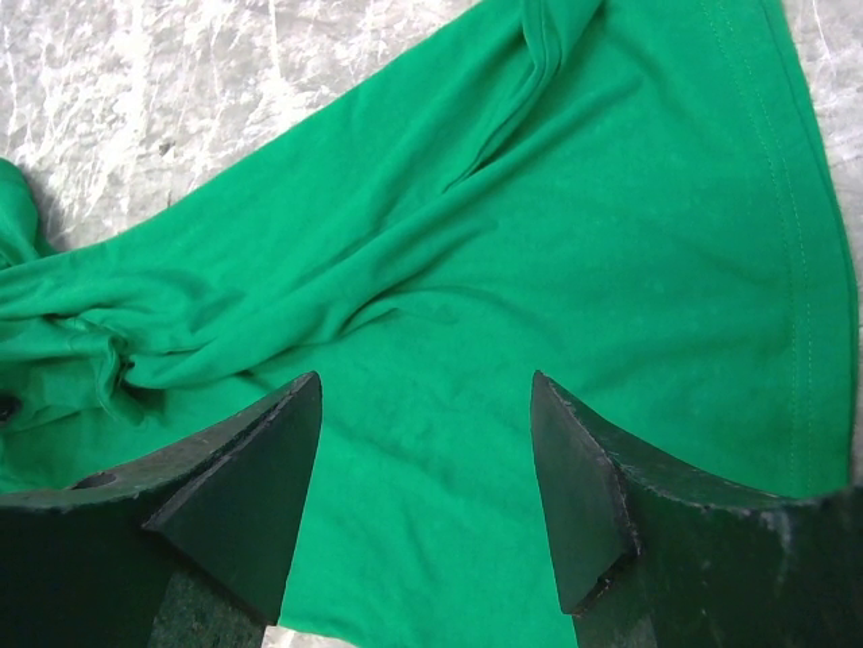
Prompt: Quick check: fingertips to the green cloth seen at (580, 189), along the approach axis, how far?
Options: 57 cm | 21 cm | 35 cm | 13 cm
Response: 13 cm

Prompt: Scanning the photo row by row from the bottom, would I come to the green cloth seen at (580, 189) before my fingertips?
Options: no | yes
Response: no

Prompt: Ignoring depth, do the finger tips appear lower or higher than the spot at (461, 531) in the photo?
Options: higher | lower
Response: higher

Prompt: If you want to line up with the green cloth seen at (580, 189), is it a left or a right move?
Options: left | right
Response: right

